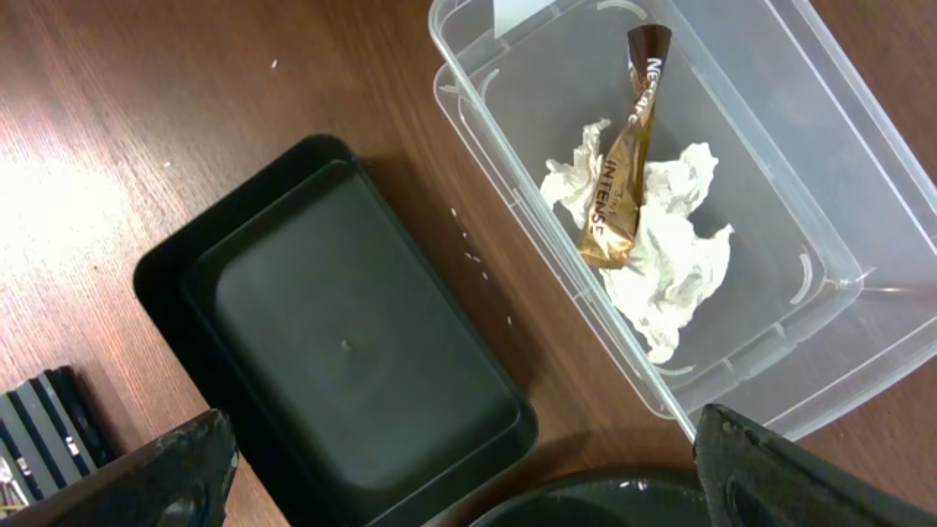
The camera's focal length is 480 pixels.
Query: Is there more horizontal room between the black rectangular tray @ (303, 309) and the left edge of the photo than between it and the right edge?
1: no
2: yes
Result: 1
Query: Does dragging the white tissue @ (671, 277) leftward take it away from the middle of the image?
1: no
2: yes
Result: 1
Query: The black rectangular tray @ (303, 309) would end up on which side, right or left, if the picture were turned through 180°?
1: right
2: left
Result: 1
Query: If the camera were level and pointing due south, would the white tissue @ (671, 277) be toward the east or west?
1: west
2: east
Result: 1
